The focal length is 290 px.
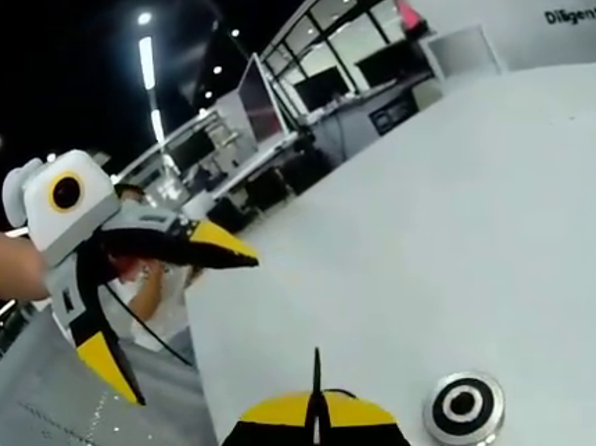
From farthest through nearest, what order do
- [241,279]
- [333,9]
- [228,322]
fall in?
[333,9] → [241,279] → [228,322]

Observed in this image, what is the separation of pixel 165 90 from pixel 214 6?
3.698 meters

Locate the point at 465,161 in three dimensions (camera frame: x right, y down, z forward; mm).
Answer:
(232, -91, 359)

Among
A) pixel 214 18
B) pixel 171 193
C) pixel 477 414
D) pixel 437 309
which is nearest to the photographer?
pixel 477 414

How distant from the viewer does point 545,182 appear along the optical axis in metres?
0.221

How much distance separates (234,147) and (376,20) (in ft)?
8.396

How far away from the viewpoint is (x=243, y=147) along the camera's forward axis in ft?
13.309

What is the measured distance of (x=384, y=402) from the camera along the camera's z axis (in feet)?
0.482

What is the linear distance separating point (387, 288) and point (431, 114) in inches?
25.00

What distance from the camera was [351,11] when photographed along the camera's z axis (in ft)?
9.628

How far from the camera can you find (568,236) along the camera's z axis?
0.508 feet

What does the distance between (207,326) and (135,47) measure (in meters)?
3.157

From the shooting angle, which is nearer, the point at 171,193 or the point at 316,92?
the point at 316,92

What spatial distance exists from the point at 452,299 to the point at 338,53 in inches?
161.25

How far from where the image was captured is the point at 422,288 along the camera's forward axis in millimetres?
213

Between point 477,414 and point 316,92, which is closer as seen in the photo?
point 477,414

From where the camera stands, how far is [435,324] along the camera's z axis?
0.577ft

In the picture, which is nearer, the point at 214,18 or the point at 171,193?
the point at 214,18

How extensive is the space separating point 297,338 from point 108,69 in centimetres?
340.0

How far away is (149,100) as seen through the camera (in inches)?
135.11

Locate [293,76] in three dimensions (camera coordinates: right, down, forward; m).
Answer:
(-0.106, -2.338, 4.278)

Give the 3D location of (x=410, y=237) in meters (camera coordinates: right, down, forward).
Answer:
(0.114, 0.014, 0.282)

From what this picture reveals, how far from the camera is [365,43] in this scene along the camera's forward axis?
3139 mm
